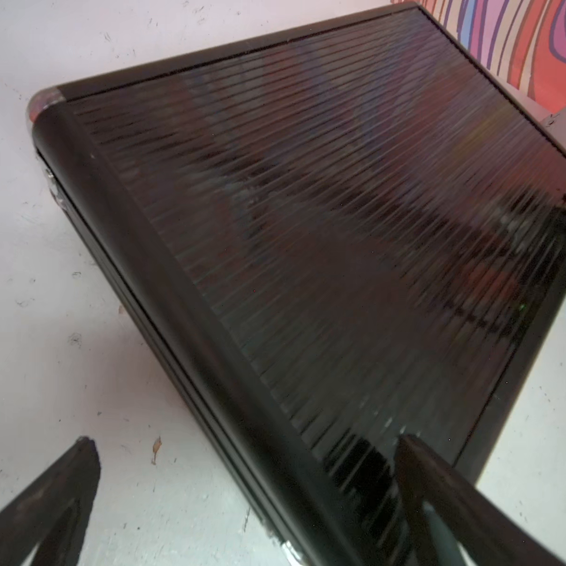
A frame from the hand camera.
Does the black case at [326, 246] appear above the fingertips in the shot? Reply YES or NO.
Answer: YES.
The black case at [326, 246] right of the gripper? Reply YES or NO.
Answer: YES.
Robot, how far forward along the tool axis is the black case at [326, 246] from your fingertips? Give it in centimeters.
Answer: 5.8 cm.
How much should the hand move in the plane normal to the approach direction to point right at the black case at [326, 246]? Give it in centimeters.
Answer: 3.4 cm right and 4.1 cm up.
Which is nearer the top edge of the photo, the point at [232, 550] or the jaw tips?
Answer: The jaw tips.
